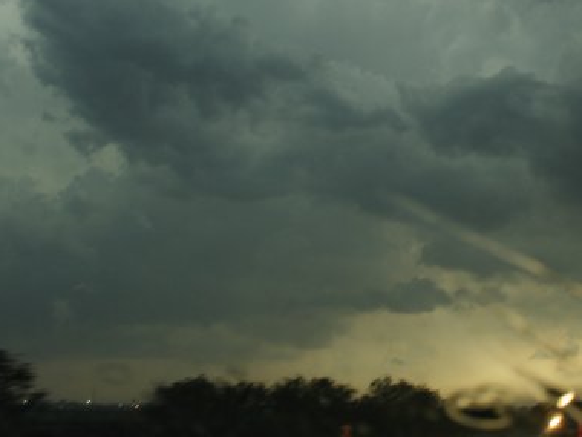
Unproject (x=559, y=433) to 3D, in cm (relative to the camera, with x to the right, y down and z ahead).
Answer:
(923, 739, 3932)

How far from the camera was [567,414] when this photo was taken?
39368 millimetres

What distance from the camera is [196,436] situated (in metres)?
48.3

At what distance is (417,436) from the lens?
7114 centimetres

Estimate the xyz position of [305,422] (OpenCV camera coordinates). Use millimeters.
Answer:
(881, 10898, 63119)

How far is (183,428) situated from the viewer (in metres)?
48.5

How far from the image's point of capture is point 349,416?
240 feet

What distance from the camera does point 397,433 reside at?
72362mm

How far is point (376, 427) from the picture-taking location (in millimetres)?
72443

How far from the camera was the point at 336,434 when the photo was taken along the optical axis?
6292 cm

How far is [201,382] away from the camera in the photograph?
58.9 metres
